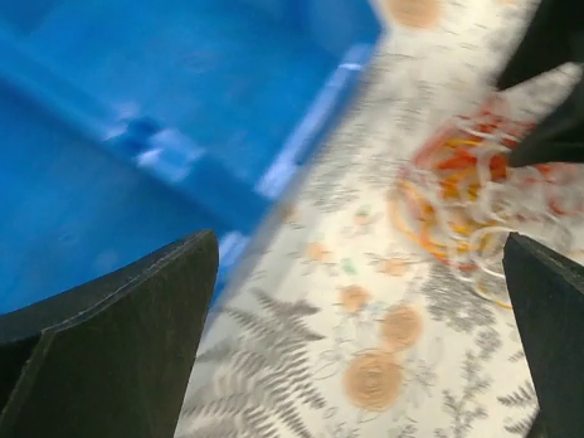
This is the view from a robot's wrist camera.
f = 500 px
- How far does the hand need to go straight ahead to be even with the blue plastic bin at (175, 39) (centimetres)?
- 23.8 cm
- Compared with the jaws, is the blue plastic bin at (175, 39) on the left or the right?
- left
